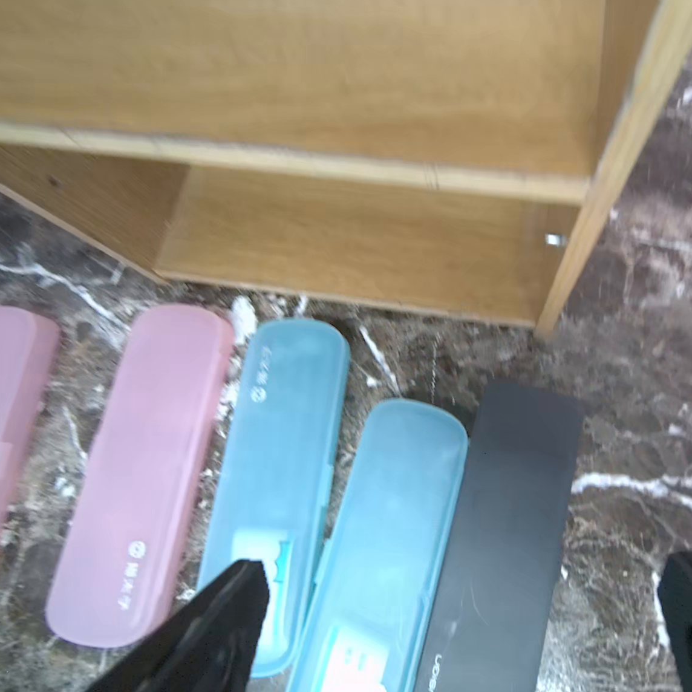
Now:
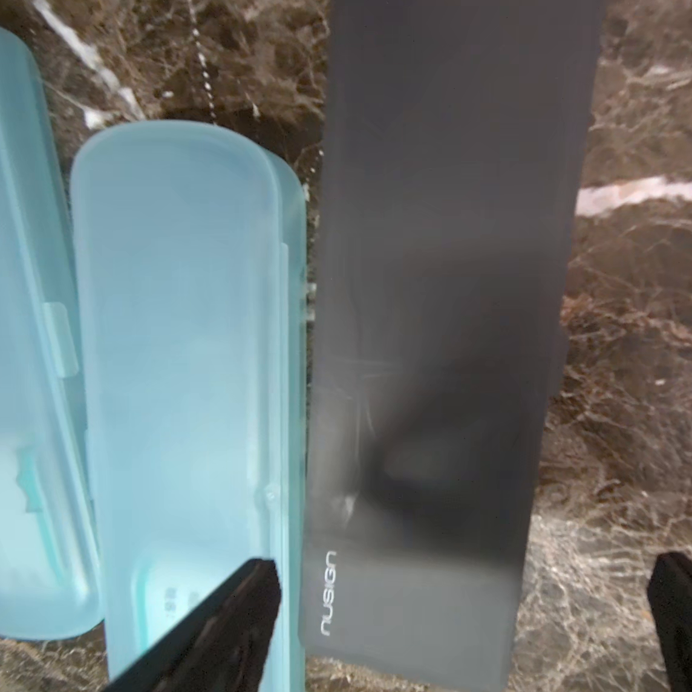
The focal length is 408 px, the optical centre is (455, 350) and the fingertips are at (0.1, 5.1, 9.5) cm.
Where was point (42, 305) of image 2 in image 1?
[326, 465]
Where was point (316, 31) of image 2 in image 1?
[488, 378]
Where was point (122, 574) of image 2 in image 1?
[319, 635]
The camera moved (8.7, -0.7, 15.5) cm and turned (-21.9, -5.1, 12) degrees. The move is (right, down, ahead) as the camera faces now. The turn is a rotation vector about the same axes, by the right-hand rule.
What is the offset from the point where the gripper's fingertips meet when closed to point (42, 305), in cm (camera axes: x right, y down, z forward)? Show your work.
Match in image 1: (326, 465)
Lens distortion: small
Corrected for the turn = (326, 465) rotated by (21.9, 5.1, -12) degrees = (379, 325)
Parallax in x = 379 - 42 = 337 px
Pixels from centre = 379 - 455 = -76 px
Depth = (focal length * move right - pixels from centre * move ahead) / parallax = (408 * 8.7 - (-76) * 15.5) / 337 = (3549.6 - (-1178)) / 337 = 4727.6 / 337 = 14.0 cm
Right of the camera = (x - centre x) * depth / focal length = (42 - 455) * 14.0 / 408 = -14.2 cm
Down from the camera = (y - centre y) * depth / focal length = (305 - 350) * 14.0 / 408 = -1.5 cm
From the fingertips = (right, down, depth) - fingertips = (-14.2, -1.5, 14.0) - (0.1, 5.1, 9.5) = (-14.3, -6.6, 4.5) cm
Between the fingers? no
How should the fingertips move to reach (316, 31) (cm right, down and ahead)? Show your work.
Match in image 1: (488, 378)
Lens distortion: small
Corrected for the turn = (488, 378) rotated by (21.9, 5.1, -12) degrees = (516, 206)
Parallax in x = 516 - 316 = 200 px
Pixels from centre = 516 - 455 = 61 px
Depth = (focal length * move right - pixels from centre * move ahead) / parallax = (408 * 8.7 - 61 * 15.5) / 200 = (3549.6 - 945.5) / 200 = 2604.1 / 200 = 13.0 cm
Right of the camera: about -4.5 cm
Down from the camera: about -9.5 cm
From the fingertips = (right, down, depth) - fingertips = (-4.5, -9.5, 13.0) - (0.1, 5.1, 9.5) = (-4.6, -14.6, 3.5) cm
Between the fingers? no
